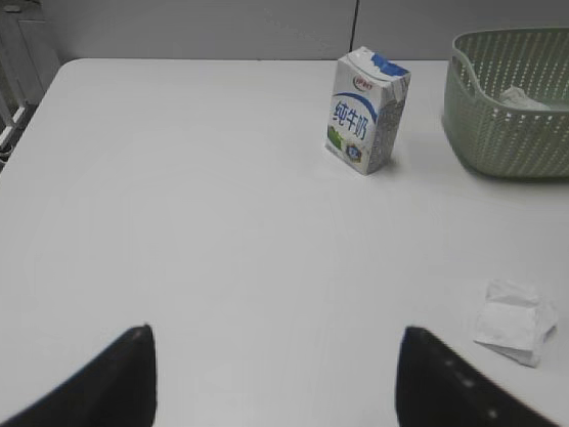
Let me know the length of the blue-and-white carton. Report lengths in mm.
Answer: about 112 mm
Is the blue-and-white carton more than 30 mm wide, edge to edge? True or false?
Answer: true
